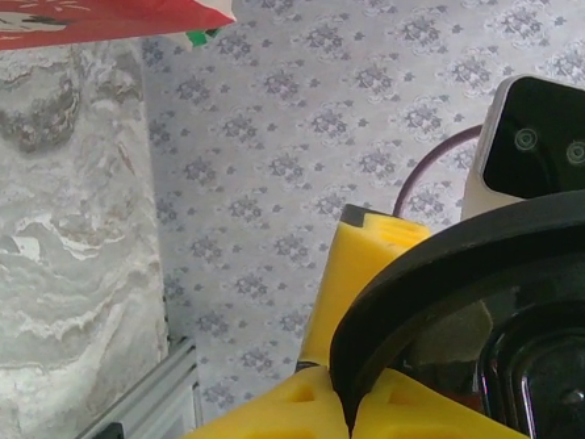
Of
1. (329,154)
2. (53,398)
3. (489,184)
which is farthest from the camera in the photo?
(329,154)

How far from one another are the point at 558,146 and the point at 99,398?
0.553m

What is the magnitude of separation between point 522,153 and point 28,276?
446mm

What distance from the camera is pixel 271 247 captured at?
2.491 feet

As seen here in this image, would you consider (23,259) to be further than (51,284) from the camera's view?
No

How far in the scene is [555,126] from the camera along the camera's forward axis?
165 mm

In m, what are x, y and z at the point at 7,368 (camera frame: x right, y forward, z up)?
(-0.238, 0.455, -0.125)

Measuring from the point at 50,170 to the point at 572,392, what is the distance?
0.510 meters

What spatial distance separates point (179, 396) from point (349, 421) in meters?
0.734

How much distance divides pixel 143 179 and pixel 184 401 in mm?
334

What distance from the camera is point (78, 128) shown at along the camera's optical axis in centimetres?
54.9

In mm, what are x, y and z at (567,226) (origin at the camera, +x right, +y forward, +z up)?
(34, 61, -1)

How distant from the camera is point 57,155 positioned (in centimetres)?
51.7

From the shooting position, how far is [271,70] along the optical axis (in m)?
0.718

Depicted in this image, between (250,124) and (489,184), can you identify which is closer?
(489,184)

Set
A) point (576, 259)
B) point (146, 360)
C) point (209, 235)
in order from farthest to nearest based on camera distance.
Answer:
point (209, 235) > point (146, 360) > point (576, 259)

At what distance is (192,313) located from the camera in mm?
805

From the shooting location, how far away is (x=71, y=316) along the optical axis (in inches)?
21.11

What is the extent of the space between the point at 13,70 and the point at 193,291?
42.0 cm

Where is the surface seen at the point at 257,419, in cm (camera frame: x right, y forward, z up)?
(-0.5, 7.4, -2.8)

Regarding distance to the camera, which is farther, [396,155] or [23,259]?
[396,155]

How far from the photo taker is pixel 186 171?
0.771 m

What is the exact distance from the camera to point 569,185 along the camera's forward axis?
16.9 cm
